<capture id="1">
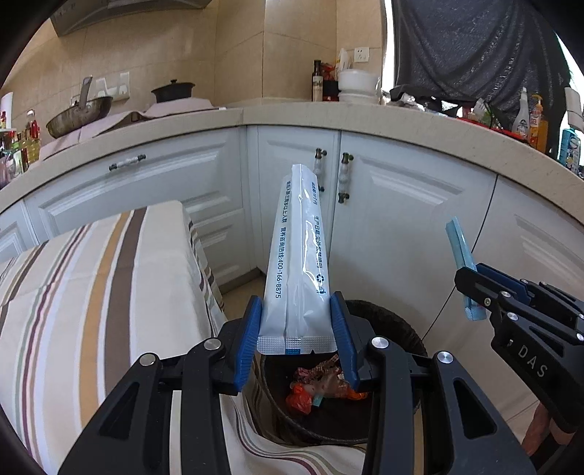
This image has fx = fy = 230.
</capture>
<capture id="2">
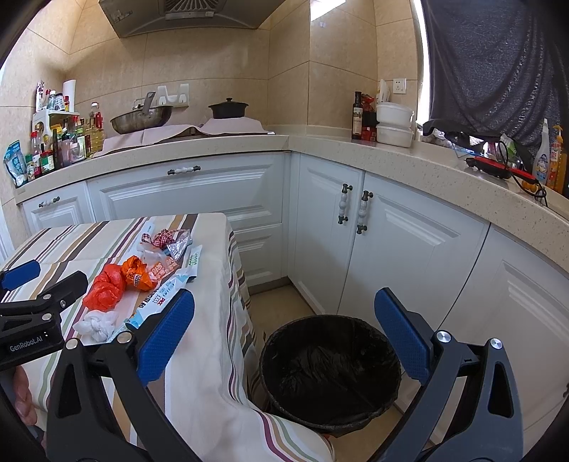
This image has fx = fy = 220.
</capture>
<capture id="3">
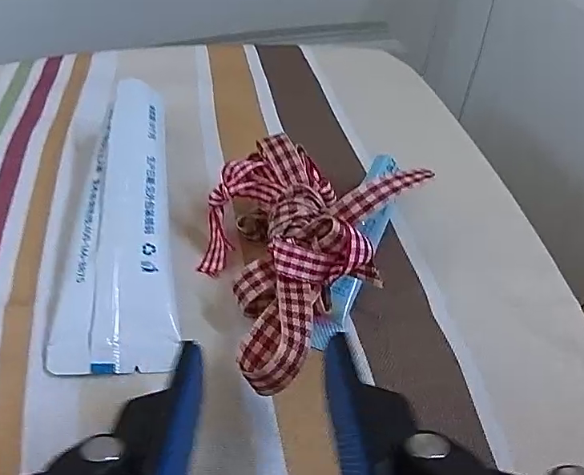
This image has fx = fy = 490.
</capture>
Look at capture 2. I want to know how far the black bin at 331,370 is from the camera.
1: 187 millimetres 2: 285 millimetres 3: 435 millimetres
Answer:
3: 435 millimetres
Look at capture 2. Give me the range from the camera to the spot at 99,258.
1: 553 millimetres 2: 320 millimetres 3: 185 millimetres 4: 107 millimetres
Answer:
2: 320 millimetres
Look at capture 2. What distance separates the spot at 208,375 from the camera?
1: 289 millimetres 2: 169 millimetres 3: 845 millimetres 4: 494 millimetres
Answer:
2: 169 millimetres
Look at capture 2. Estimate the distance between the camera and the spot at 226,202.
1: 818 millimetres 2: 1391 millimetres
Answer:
1: 818 millimetres
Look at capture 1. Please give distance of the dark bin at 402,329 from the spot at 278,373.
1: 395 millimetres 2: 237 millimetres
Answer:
2: 237 millimetres
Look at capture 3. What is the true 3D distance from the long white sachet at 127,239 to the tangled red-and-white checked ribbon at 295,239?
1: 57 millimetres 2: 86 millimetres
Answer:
1: 57 millimetres
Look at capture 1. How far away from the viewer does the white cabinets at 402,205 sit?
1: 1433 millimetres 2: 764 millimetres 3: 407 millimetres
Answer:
3: 407 millimetres
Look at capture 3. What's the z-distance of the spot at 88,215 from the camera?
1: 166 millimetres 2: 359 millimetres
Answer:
1: 166 millimetres
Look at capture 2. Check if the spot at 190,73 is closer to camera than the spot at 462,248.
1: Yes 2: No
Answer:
2: No
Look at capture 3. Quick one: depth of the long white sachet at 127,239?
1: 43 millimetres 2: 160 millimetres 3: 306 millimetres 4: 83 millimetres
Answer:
2: 160 millimetres
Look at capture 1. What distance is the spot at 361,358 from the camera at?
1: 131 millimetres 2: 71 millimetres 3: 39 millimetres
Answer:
2: 71 millimetres
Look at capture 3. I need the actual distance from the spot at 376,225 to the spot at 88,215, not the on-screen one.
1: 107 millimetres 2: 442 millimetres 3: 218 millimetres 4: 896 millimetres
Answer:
1: 107 millimetres
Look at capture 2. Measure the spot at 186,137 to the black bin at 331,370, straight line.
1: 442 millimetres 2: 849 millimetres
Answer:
2: 849 millimetres
